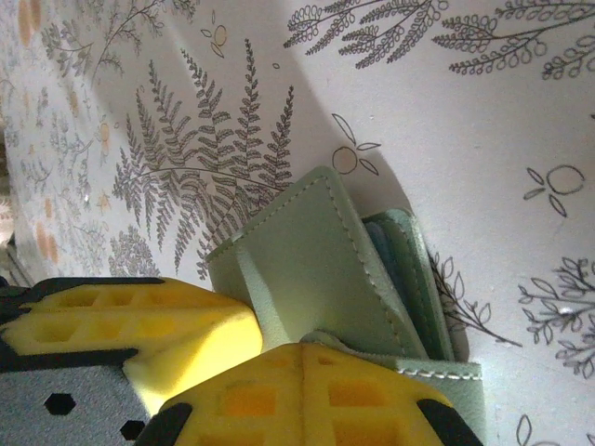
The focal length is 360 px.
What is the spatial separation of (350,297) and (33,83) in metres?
0.300

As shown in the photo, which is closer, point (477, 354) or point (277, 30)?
point (477, 354)

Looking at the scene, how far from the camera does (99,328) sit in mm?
94

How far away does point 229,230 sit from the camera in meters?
0.130

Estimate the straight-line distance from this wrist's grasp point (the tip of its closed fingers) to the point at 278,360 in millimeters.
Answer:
15

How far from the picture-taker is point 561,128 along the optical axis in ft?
0.204

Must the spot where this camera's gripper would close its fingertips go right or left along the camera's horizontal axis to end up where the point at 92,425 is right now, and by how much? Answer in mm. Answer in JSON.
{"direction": "left", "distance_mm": 49}

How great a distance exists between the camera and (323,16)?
0.091 m

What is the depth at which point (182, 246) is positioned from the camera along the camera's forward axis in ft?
0.503

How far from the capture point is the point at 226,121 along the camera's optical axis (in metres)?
0.122

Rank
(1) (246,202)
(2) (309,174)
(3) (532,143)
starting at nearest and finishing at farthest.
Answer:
(3) (532,143) < (2) (309,174) < (1) (246,202)

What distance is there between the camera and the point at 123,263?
0.654 feet

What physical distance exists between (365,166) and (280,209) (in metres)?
0.026

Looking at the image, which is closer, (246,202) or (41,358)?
(41,358)

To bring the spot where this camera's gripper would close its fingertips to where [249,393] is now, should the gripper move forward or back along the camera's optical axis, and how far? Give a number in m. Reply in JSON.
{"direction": "back", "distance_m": 0.022}

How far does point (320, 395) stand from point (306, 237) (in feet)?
0.131

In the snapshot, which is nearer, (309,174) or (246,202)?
(309,174)

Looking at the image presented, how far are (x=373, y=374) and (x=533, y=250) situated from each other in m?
0.039

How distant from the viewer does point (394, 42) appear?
80 mm

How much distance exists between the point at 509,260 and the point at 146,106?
15.0cm

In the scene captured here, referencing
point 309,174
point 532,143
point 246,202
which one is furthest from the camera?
point 246,202

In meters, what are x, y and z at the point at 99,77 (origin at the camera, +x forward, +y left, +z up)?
(0.185, 0.103, 0.075)

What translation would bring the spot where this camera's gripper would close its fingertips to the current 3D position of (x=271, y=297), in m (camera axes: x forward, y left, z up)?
(0.013, 0.010, 0.014)

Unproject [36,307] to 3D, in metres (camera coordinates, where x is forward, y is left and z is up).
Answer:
(0.101, 0.074, -0.024)

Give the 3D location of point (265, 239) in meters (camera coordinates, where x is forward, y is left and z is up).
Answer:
(0.105, 0.010, -0.005)

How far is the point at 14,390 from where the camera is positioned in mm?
75

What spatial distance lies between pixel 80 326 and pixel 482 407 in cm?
9.9
